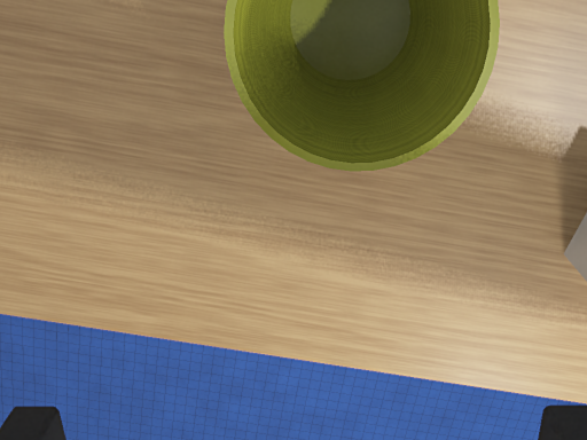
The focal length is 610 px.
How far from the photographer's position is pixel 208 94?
0.996 feet

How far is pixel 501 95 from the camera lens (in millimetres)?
296

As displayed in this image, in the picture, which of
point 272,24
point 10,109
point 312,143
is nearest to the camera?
point 312,143

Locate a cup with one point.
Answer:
[361,49]

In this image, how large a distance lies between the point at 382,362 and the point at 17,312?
21.5 centimetres

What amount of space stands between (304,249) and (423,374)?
0.357ft

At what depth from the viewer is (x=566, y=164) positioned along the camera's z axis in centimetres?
30.8

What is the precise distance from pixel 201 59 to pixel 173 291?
131 mm

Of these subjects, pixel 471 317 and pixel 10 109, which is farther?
pixel 471 317

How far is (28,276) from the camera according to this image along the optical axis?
1.141 feet

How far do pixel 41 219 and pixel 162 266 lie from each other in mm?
69

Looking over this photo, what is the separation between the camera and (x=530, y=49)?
28.7cm

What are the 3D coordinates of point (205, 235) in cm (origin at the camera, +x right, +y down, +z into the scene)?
(-4.8, 0.9, 33.3)

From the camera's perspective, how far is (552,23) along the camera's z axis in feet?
0.926

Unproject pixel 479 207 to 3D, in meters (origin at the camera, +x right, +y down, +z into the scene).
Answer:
(0.099, -0.006, 0.319)

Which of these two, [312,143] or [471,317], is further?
[471,317]

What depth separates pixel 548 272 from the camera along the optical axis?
331mm

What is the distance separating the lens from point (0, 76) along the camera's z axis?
0.306 meters
